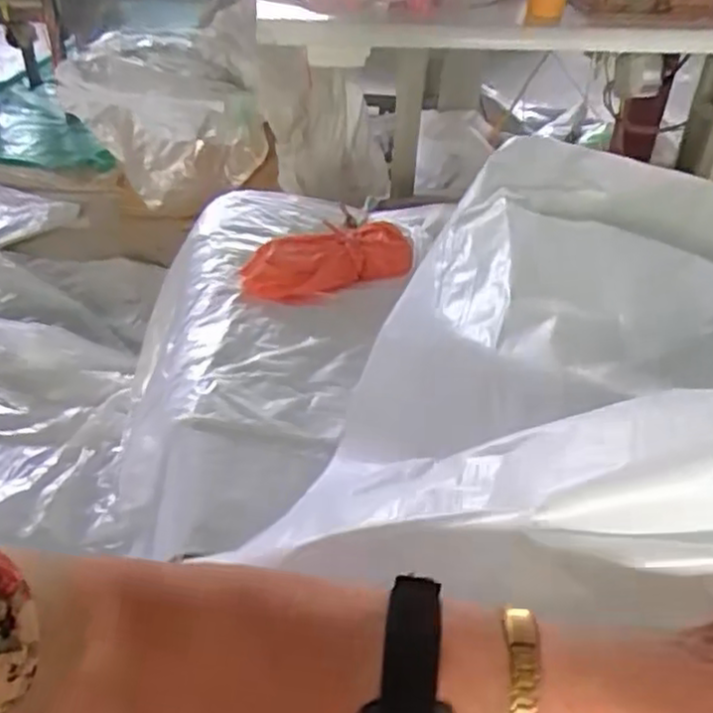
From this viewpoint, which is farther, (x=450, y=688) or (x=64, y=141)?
(x=64, y=141)

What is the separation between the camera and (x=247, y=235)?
112.9 cm

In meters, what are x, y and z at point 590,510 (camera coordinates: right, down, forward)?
(0.108, 0.071, 0.330)

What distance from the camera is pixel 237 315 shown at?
3.084 ft

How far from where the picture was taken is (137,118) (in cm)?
172.3

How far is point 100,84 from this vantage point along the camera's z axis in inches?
70.14

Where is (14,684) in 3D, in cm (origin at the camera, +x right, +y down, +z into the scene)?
(-11.4, 10.9, 23.9)

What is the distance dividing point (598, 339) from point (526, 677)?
0.862ft

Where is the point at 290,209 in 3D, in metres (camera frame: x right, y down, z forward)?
(-0.107, -0.239, 1.165)

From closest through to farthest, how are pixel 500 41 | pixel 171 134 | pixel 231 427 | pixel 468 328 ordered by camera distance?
pixel 468 328 < pixel 231 427 < pixel 500 41 < pixel 171 134

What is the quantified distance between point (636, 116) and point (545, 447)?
1.520 metres

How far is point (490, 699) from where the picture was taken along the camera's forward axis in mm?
269

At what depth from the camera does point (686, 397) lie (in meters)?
0.377

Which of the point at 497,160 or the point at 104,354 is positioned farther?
the point at 104,354

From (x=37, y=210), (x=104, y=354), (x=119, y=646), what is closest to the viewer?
(x=119, y=646)

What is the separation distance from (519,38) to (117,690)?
3.919 feet

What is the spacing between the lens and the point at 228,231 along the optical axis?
1.141m

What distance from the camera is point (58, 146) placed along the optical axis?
2427mm

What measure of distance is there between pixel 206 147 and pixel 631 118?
1044 millimetres

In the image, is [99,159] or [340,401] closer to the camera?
[340,401]

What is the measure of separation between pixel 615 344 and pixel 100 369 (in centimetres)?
118.4

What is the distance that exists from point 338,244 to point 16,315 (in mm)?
874

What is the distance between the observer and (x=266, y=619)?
274mm
